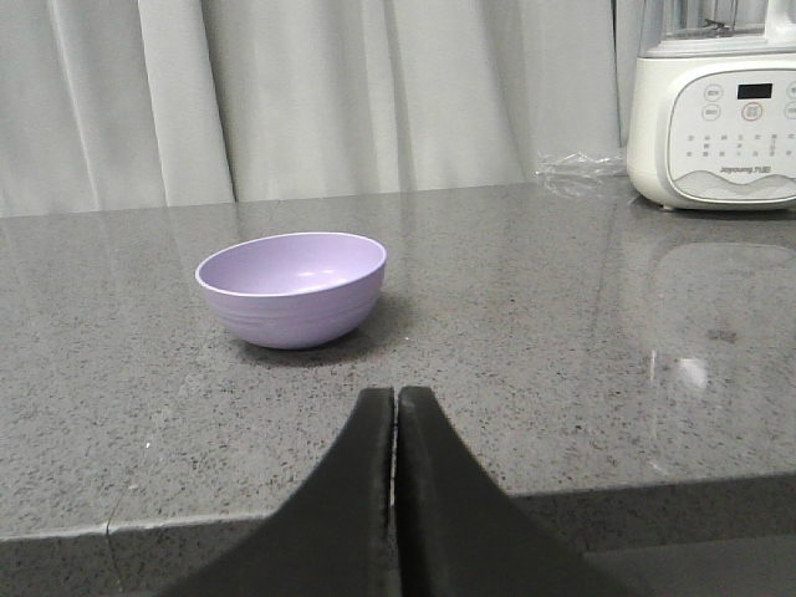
Would a 6 inches advance of the TCP along its approach vector fall short of the bowl at (314, 273)?
[A] No
[B] Yes
[B] Yes
Estimate the left/right move needed to align the gripper with the bowl at (314, 273).
[A] left by 2.5 inches
[B] right by 2.5 inches
[A] left by 2.5 inches
